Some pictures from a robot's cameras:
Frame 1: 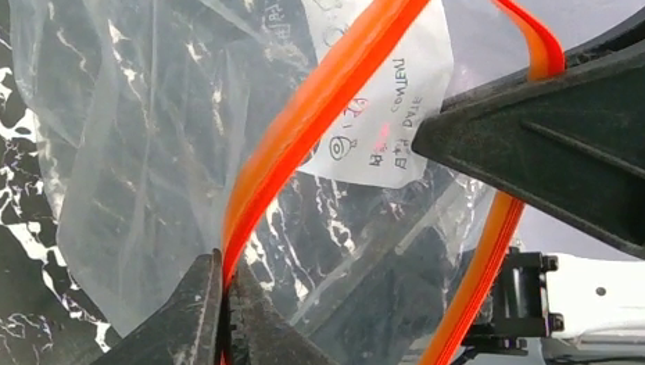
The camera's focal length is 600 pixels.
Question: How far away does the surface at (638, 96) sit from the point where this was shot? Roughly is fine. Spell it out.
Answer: twenty centimetres

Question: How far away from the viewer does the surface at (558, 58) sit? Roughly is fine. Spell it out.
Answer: twenty-one centimetres

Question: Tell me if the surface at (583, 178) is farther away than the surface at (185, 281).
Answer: yes

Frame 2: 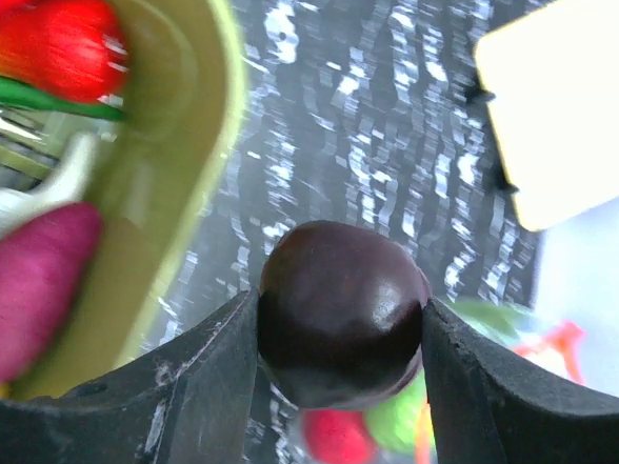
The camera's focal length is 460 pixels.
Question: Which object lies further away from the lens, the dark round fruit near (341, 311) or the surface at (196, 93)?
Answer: the surface at (196, 93)

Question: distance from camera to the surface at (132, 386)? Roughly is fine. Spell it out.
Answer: seven centimetres

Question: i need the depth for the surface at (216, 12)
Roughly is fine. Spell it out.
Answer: twenty-one centimetres

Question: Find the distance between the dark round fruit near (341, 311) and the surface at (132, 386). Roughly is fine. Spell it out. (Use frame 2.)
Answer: seven centimetres

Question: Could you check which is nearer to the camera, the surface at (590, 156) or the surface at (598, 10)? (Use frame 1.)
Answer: the surface at (590, 156)

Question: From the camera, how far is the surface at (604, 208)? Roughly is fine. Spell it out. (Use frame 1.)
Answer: twenty-one centimetres

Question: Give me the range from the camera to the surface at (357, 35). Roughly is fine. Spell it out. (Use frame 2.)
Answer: forty-seven centimetres

